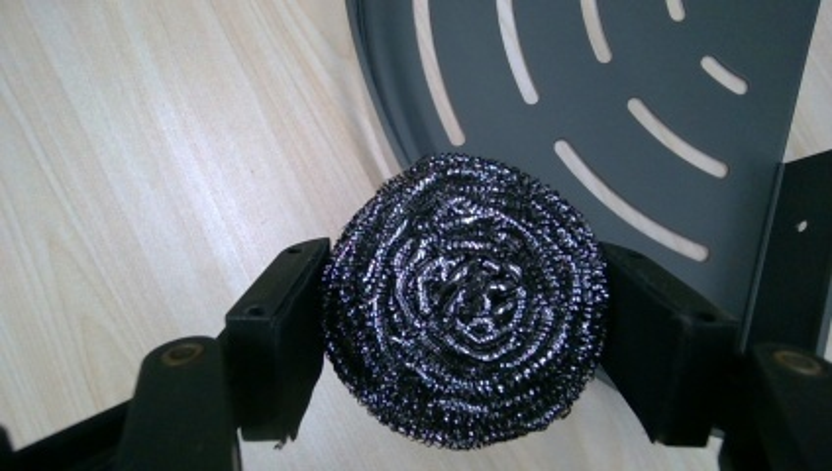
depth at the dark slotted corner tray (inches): 7.9
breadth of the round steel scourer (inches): 1.9
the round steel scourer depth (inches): 2.7
